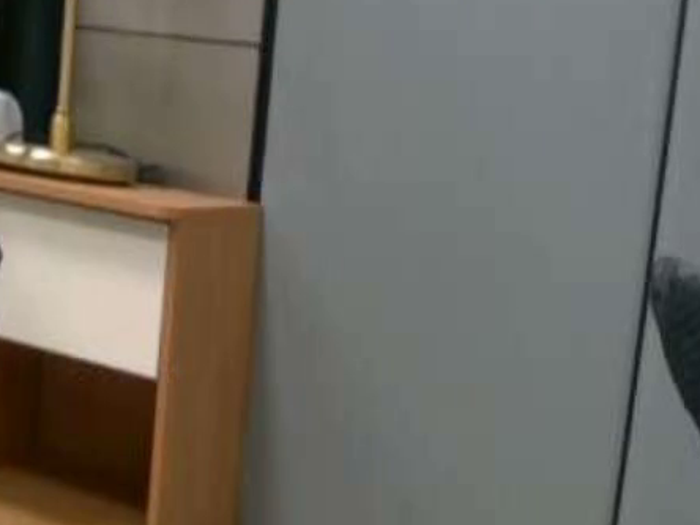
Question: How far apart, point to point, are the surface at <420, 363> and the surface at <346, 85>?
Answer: The surface at <420, 363> and the surface at <346, 85> are 12.4 inches apart.

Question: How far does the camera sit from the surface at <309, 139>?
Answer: The surface at <309, 139> has a depth from the camera of 44.8 inches.

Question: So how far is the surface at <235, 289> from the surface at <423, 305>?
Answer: Straight-line distance, the surface at <235, 289> to the surface at <423, 305>: 10.5 inches.

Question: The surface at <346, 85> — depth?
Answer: The estimated depth of the surface at <346, 85> from the camera is 44.1 inches.

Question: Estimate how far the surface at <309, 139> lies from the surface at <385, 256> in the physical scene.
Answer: The actual distance between the surface at <385, 256> and the surface at <309, 139> is close to 6.7 inches.

